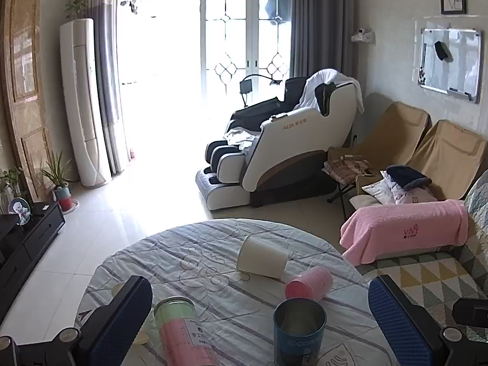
### Is the white cup at (258,256) more than 5 inches wide from edge to edge?
No

### The spot occupied by the white cup at (258,256) is where the pink cup at (312,284) needs to end up; what move in the camera's left/right, up/down and forward/back directions gets it there? [inches]
Left: 3.4 inches; up: 1.3 inches; forward: 2.8 inches

